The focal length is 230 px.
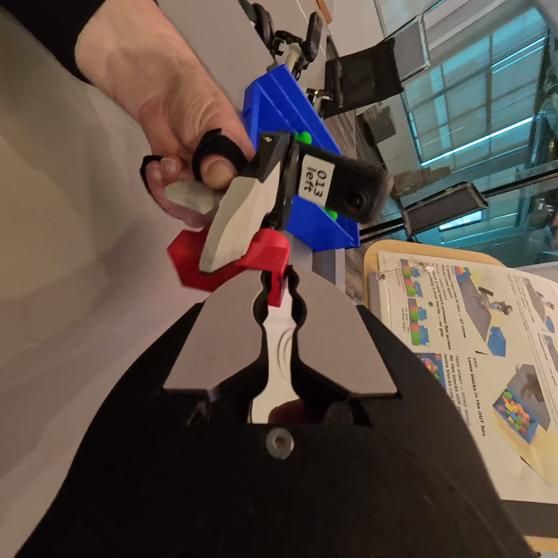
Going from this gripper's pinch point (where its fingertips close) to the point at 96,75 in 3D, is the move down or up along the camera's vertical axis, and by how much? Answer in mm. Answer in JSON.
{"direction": "up", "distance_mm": 145}

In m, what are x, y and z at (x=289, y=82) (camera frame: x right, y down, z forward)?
(0.017, -0.336, 0.400)

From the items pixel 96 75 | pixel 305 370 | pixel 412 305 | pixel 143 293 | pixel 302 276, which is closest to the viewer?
pixel 305 370

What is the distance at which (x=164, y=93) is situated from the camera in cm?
17.4

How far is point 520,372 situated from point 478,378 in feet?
0.20

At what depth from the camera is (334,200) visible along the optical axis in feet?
0.69

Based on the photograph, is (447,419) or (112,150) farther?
(112,150)

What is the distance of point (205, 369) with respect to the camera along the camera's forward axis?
0.07 m

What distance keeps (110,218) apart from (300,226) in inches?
12.15

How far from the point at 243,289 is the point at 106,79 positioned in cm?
20.5

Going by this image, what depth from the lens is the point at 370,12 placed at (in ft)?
11.95

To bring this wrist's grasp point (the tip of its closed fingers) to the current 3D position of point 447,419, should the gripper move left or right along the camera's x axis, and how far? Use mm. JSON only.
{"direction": "right", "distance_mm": 41}

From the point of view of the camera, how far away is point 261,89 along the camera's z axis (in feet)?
1.33

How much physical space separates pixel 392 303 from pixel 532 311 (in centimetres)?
21.5

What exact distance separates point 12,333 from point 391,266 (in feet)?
1.30

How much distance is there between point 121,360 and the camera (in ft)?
0.71

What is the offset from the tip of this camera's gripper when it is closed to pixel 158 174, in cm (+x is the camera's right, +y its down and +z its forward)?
(-9.1, -7.1, 3.2)

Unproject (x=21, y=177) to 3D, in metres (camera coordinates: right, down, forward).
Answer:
(-0.204, -0.081, 0.186)

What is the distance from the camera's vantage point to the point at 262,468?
0.05 metres

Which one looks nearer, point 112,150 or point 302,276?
point 302,276

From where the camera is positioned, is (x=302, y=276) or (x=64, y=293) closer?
(x=302, y=276)

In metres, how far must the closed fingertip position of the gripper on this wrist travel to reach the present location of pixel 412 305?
0.25

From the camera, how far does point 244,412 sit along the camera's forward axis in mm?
281

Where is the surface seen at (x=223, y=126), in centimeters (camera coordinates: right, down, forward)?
(-3.7, -10.2, 15.7)

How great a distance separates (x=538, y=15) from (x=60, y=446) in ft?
21.06

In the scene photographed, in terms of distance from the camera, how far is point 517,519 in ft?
0.77

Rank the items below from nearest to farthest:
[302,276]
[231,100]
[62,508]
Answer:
1. [62,508]
2. [302,276]
3. [231,100]
